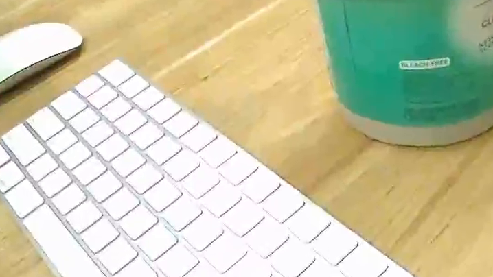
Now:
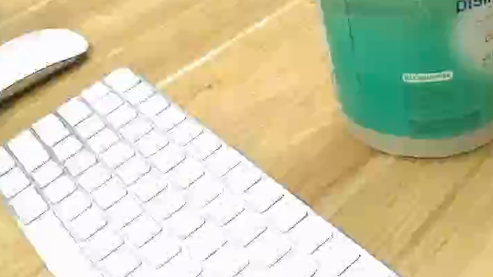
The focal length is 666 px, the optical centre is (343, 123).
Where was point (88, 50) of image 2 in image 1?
[82, 43]
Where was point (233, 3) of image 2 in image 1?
out of view
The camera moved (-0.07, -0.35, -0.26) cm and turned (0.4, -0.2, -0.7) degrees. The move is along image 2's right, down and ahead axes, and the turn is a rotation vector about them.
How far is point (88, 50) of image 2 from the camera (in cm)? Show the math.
Same point in image 1: (82, 43)
Lens distortion: small
Without the rotation = (82, 43) rotated by (-0.4, 0.2, 0.7) degrees = (86, 45)
Disparity in y = 45 − 50 = -5 px, too small to triangulate
Estimated depth ≈ 49.2 cm
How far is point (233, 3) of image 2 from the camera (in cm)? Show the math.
Same point in image 1: out of view, so can't triangulate
Estimated depth ≈ 51.1 cm
